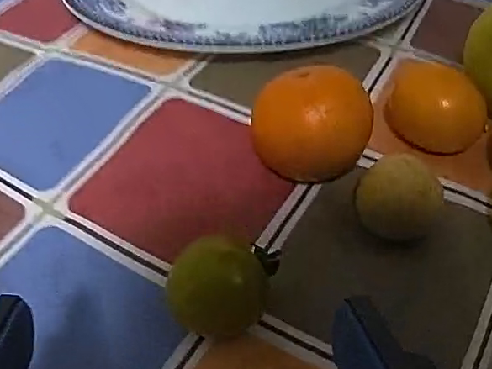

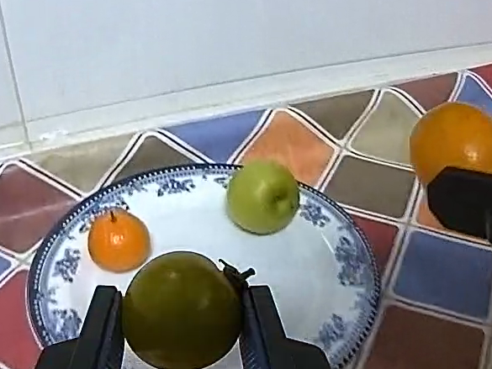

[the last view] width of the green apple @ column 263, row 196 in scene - 5 cm
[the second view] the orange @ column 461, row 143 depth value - 13 cm
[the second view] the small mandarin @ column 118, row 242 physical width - 4 cm
